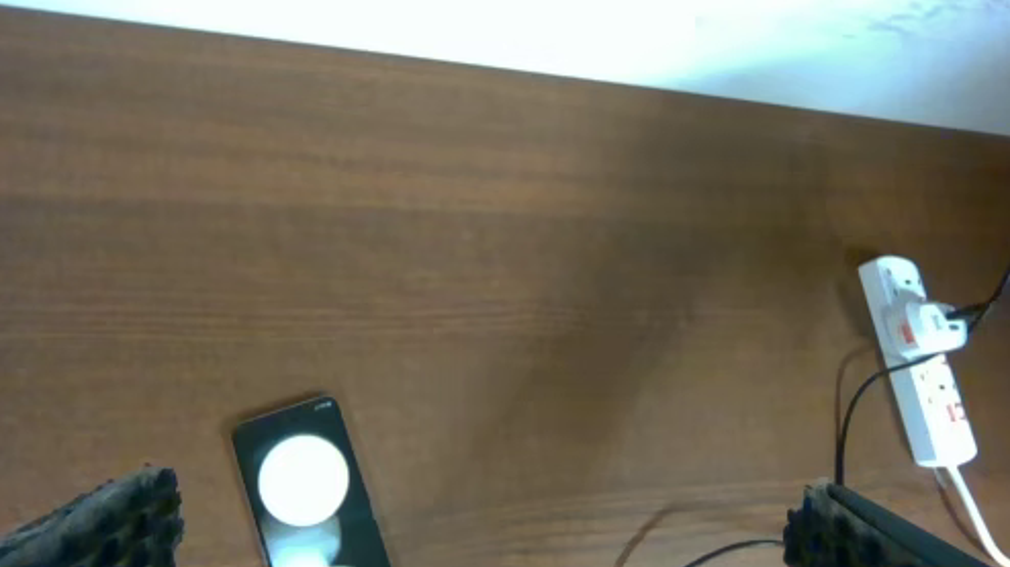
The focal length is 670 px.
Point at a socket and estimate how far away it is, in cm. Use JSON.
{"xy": [929, 398], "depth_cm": 63.4}
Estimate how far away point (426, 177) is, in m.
0.552
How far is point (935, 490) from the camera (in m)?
0.631
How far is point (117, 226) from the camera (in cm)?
45.1
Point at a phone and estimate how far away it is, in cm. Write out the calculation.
Location: (309, 504)
Edges: (264, 553), (373, 516)
Apparent span = sqrt((373 - 264)**2 + (553 - 516)**2) = 115 px
True span ~ 7.0 cm
Distance from the camera = focal length * true span / apparent span = 670 * 7.0 / 115 = 40.8 cm
